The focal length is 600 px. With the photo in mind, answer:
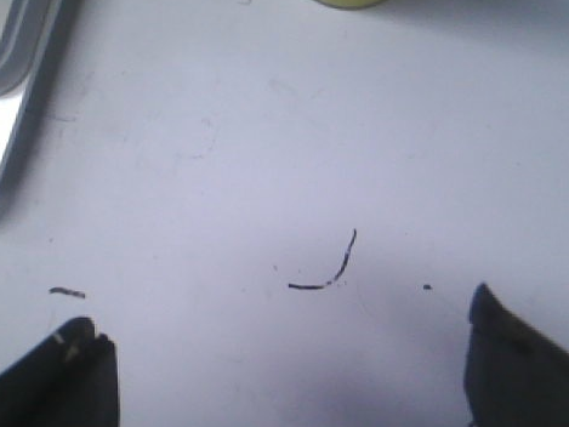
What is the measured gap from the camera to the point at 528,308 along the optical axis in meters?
0.245

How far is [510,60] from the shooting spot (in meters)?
0.250

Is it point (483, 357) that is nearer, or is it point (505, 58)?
point (483, 357)

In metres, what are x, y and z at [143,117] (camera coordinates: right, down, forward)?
(-0.059, -0.041, 0.251)

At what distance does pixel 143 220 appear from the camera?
24.8cm

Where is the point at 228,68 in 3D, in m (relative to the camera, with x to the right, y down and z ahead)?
(-0.024, -0.062, 0.252)

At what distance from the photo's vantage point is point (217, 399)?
0.244 metres

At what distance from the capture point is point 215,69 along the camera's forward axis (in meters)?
0.252

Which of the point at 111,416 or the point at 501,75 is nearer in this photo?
the point at 111,416

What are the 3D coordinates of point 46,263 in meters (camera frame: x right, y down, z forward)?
(-0.098, 0.021, 0.248)

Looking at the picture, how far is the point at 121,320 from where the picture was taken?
0.246m

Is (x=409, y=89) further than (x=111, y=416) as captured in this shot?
Yes

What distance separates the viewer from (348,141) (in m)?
0.249

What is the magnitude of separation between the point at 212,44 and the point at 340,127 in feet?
0.213

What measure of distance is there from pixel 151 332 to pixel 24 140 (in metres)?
0.097

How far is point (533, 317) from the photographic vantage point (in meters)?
0.244

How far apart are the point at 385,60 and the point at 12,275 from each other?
0.179 metres

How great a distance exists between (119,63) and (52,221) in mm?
72

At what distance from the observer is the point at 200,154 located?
0.250 metres

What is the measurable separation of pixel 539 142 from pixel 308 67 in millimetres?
100
